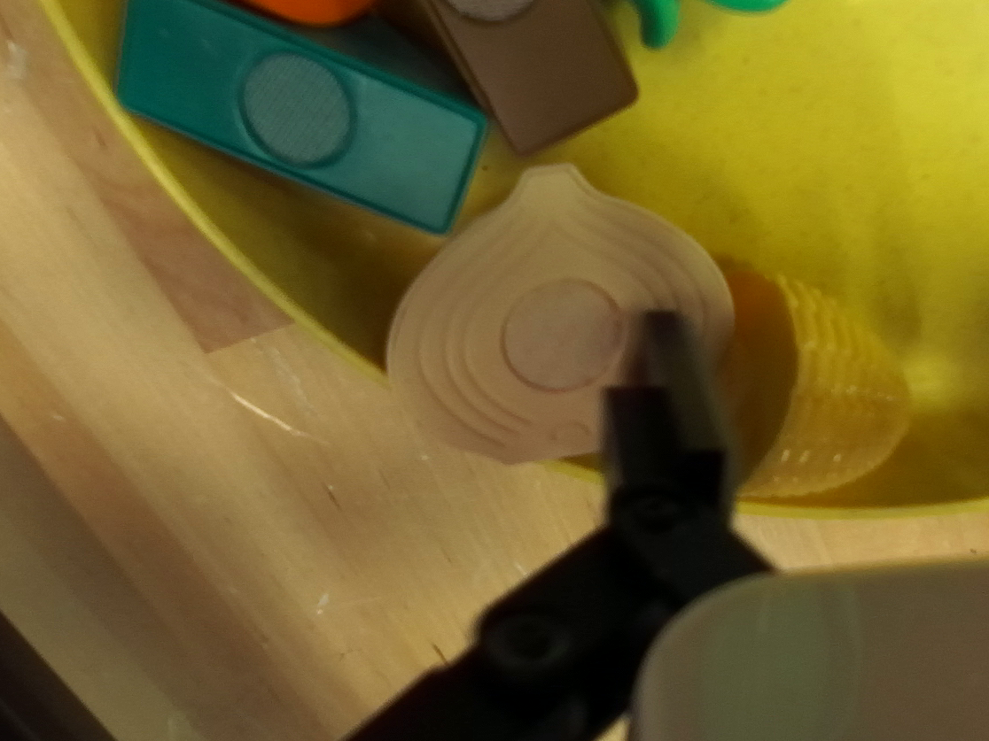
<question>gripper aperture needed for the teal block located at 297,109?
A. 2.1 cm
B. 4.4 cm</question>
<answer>A. 2.1 cm</answer>
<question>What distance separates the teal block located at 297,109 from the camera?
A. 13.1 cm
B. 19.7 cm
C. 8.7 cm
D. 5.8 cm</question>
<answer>A. 13.1 cm</answer>
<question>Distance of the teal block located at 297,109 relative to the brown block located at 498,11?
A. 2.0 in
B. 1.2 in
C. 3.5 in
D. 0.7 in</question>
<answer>B. 1.2 in</answer>
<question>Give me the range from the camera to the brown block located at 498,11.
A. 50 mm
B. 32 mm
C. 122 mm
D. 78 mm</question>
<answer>C. 122 mm</answer>
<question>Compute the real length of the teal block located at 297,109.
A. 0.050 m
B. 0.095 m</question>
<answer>A. 0.050 m</answer>
